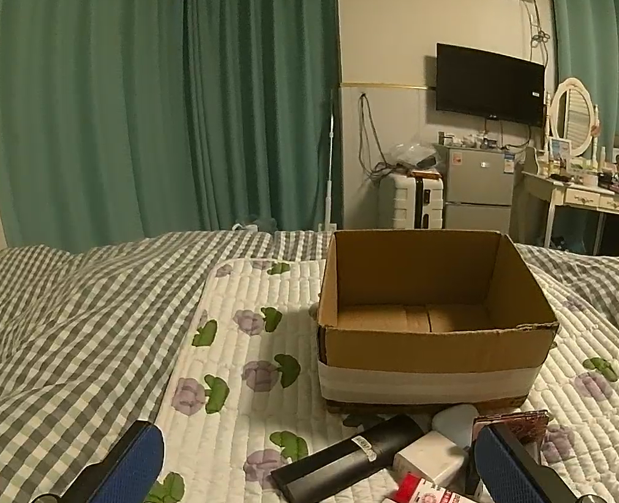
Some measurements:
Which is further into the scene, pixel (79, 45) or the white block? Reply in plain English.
That's pixel (79, 45).

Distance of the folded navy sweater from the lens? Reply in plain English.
This photo doesn't show any folded navy sweater.

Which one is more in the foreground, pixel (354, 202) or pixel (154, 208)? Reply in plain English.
Pixel (154, 208), I think.

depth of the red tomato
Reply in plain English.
I can't answer that: there isn't a red tomato in the photo.

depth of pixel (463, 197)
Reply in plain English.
The depth is 182.1 centimeters.

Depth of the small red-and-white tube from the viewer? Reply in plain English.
The small red-and-white tube sits about 21.5 centimeters away.

